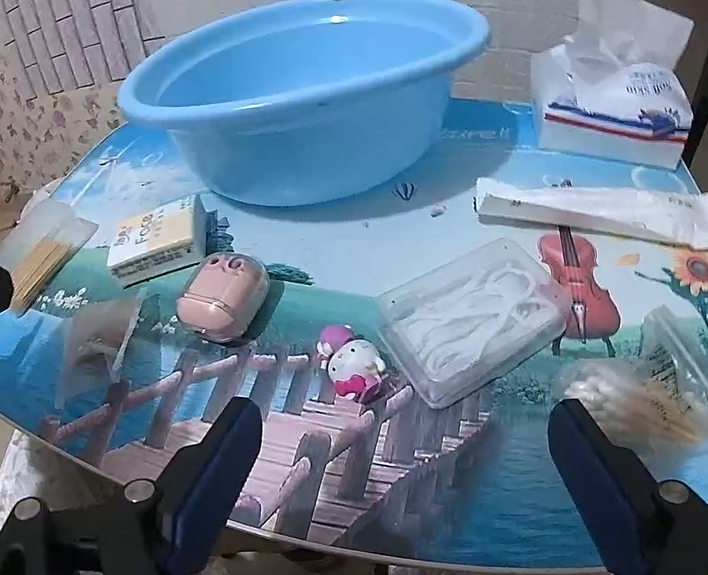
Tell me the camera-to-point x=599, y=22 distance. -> 228 mm
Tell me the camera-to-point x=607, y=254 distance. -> 220 mm
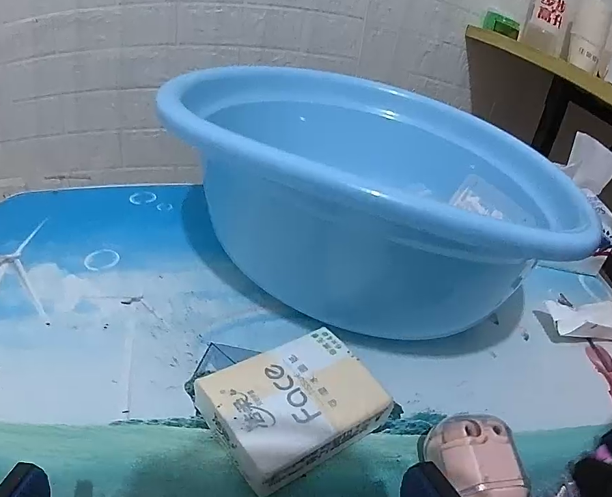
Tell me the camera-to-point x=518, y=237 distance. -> 128 mm
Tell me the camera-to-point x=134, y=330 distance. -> 184 mm
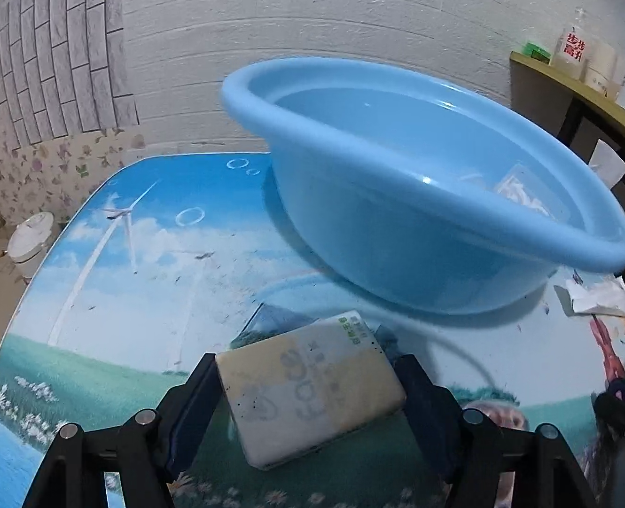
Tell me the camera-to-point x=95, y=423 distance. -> 88 mm
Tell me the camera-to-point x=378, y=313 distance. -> 146 mm
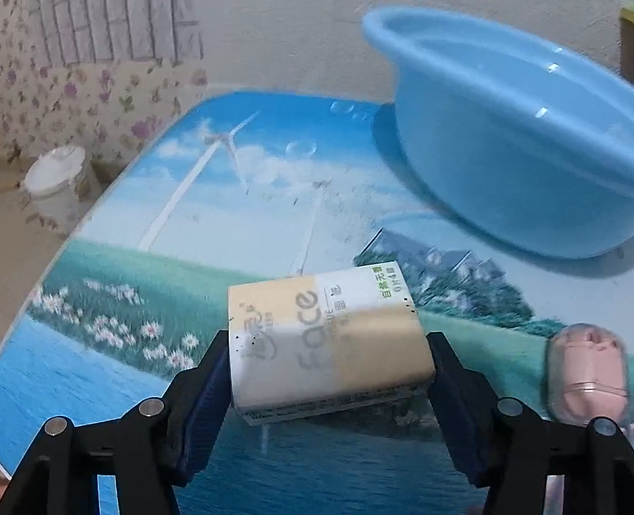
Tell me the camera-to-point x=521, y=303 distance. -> 155 mm
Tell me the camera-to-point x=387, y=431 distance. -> 118 mm
